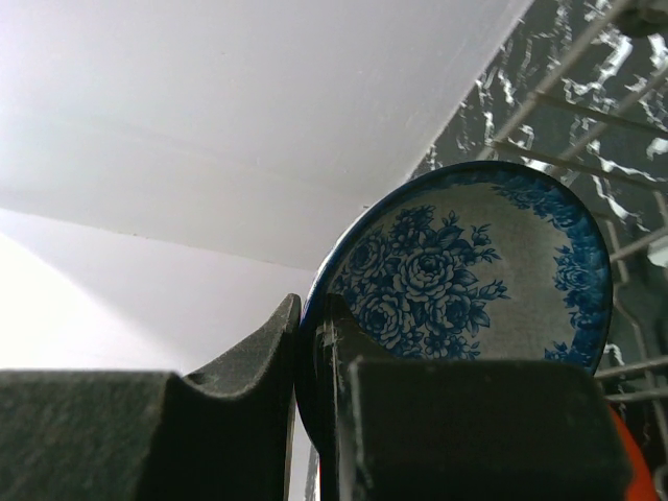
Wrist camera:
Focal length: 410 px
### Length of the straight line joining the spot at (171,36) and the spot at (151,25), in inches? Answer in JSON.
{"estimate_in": 0.9}

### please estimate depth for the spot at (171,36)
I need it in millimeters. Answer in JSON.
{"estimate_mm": 475}

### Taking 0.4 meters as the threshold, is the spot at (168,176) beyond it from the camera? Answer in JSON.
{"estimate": true}

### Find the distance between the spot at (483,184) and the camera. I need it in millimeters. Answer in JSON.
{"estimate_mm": 153}

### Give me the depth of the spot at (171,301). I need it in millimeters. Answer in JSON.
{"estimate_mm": 979}

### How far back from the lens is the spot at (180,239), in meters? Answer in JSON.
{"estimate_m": 1.008}

